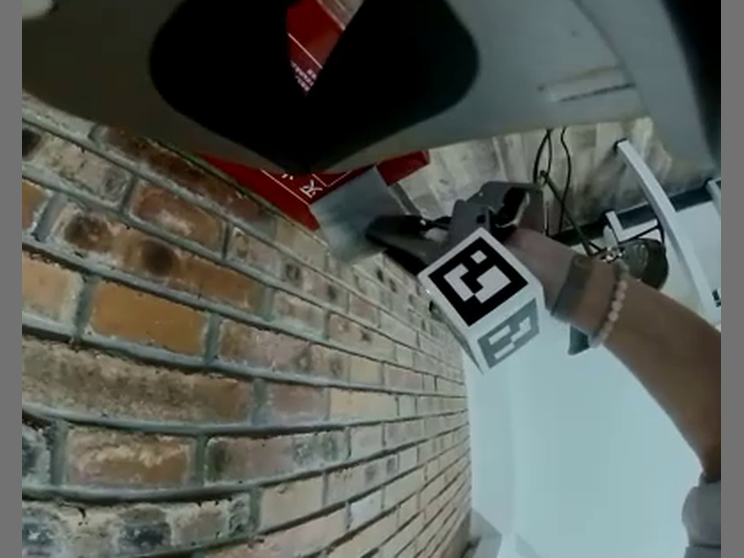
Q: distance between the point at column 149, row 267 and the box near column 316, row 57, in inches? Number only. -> 9.6
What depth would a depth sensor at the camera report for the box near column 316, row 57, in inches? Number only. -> 7.9
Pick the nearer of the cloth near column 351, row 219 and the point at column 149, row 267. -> point at column 149, row 267
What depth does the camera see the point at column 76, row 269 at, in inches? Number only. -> 5.1
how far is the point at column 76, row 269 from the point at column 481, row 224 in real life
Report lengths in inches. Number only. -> 12.9
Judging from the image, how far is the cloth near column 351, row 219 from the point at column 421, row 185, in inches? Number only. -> 33.2
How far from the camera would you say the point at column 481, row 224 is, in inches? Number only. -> 8.5
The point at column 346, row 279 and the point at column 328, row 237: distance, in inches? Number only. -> 7.2
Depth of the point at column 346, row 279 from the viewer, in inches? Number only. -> 19.8
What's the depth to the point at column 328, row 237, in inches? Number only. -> 12.9
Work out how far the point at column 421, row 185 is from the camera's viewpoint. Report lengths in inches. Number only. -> 42.4
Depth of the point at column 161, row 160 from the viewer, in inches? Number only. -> 8.9
